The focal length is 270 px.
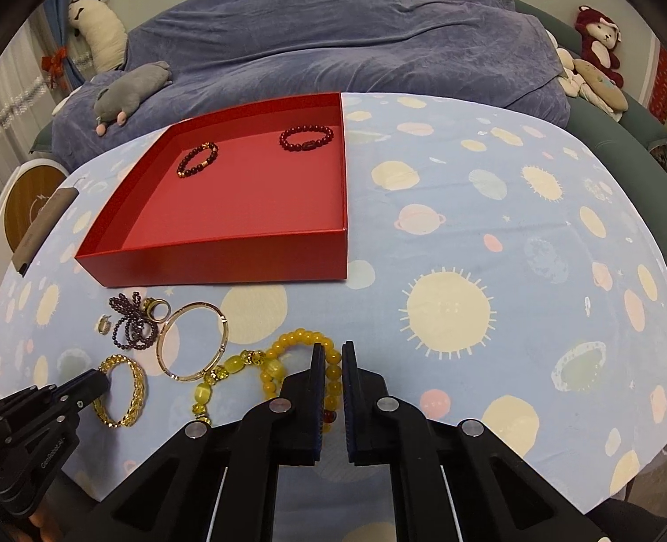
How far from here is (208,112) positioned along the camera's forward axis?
74.5 cm

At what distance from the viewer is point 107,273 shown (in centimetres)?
18.1

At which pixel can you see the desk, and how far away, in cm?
(509, 209), 22.4 cm

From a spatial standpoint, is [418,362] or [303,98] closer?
[418,362]

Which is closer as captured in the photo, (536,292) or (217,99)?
(536,292)

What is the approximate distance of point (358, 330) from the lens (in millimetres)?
171

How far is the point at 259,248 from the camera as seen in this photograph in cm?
15.9

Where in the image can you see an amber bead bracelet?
(289, 341)

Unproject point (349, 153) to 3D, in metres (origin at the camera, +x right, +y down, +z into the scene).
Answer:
(0.018, -0.130, 0.281)

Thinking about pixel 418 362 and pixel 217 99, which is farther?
pixel 217 99

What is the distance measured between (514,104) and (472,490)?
1097 millimetres

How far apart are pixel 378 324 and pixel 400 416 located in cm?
10.3

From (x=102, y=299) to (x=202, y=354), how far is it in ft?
0.487

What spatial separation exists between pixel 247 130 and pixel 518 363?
388mm

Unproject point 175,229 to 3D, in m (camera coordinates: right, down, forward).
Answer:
(-0.156, -0.043, 0.236)

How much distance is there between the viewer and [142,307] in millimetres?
189

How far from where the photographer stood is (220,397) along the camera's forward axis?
5.89 inches

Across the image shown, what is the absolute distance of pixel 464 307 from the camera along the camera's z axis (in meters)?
0.173

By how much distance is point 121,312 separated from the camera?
17.8cm

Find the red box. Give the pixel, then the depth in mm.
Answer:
[227,262], 170 mm
